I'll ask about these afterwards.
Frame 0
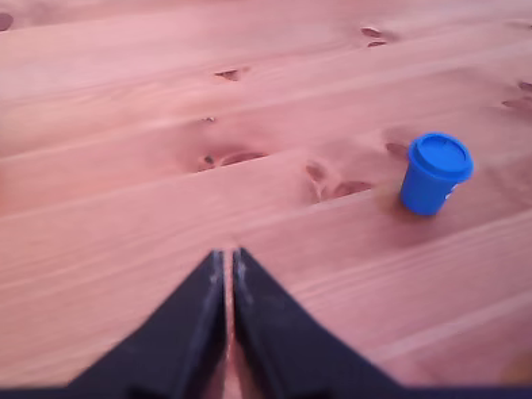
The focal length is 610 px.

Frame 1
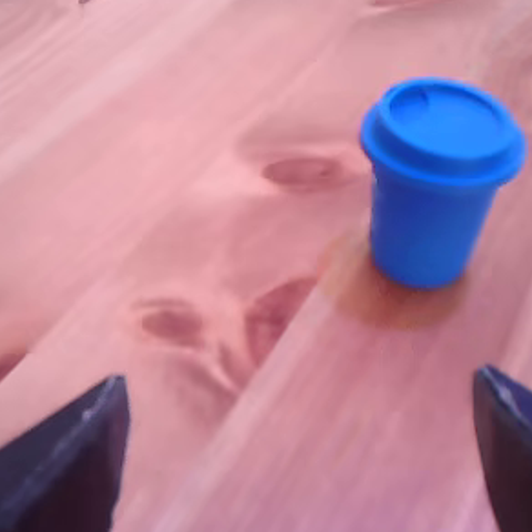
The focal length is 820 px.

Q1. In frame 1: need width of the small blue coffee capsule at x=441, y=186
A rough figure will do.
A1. 32 millimetres

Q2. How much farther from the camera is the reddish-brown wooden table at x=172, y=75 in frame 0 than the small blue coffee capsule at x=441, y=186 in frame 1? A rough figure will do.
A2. 283 millimetres

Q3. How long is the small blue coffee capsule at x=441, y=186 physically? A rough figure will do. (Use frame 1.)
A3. 48 millimetres

